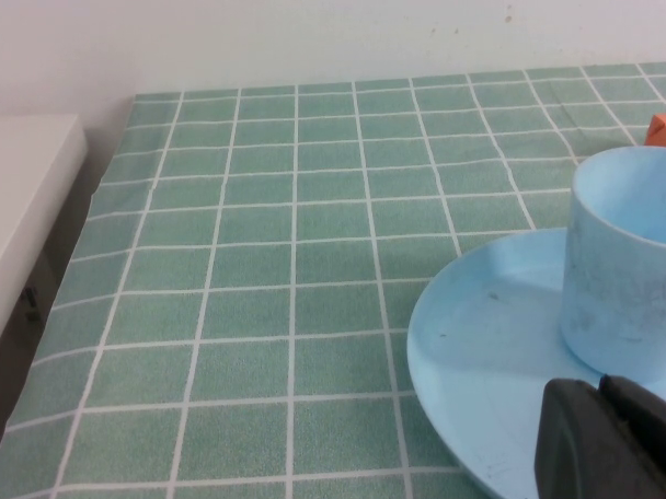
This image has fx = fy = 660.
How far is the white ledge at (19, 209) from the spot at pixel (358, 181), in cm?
About 23.6 centimeters.
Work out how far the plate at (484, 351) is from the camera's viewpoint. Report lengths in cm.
About 34.8 centimeters.
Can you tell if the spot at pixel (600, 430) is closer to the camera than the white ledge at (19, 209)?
Yep.
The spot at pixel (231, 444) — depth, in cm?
About 31.1 centimeters.
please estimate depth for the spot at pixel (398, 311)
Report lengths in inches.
About 15.0 inches.
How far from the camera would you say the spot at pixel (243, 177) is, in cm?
About 49.8 centimeters.
